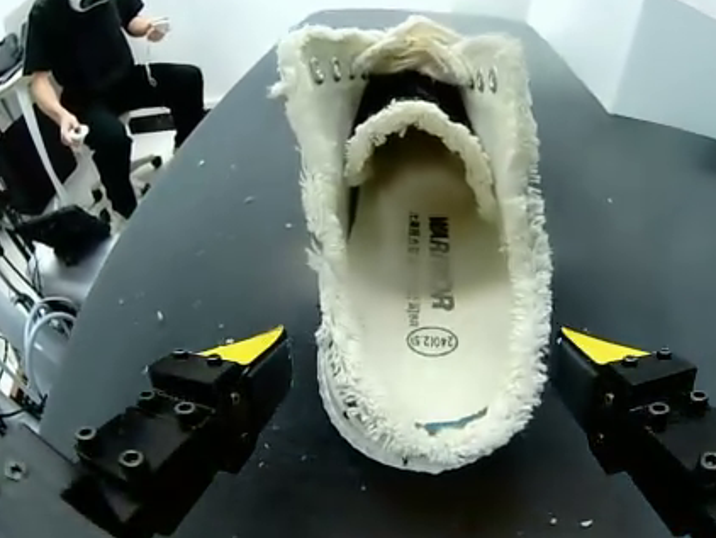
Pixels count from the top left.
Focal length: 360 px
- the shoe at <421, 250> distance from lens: 0.147 metres
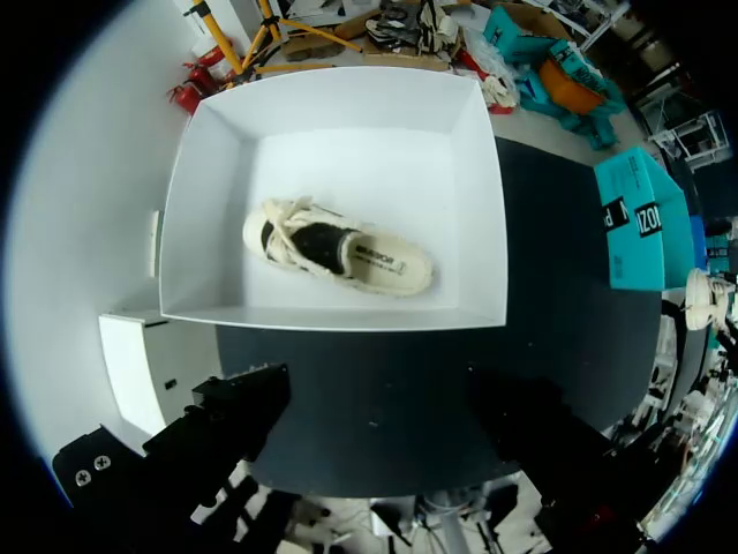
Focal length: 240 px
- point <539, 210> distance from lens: 0.348 metres
